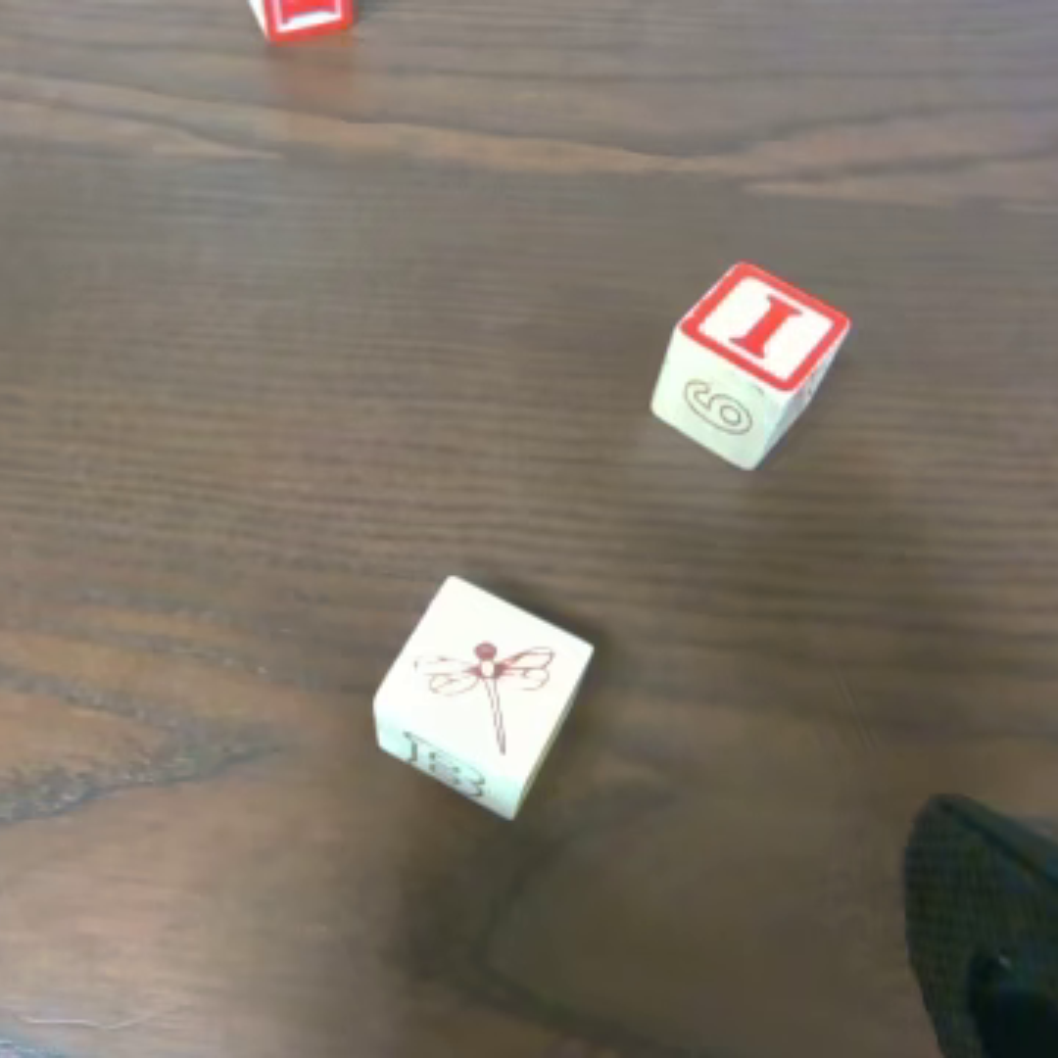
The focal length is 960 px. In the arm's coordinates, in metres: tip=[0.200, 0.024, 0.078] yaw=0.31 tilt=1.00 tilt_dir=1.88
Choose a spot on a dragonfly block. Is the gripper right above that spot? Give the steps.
Dragonfly block: pixel (483, 697)
Where the gripper would land: (429, 989)
Offset right in the picture ≈ 0.010 m
Offset up in the picture ≈ 0.043 m
Picture right, in the arm's axes = (cos(yaw), sin(yaw)) = (cos(0.31), sin(0.31)) = (0.952, 0.305)
Picture up, in the arm's axes = (-sin(yaw), cos(yaw)) = (-0.305, 0.952)
Move = offset right × picture right + offset up × picture up = 0.010 × (0.952, 0.305) + 0.043 × (-0.305, 0.952) = (-0.004, 0.044) m
Goal = tip + move = (0.200, 0.024) + (-0.004, 0.044) = (0.196, 0.068) m
Distance to move = √((-0.004)² + 0.044²) = 0.044 m
Lined up (within 0.02 m)? 0.044 ≥ 0.02, so no
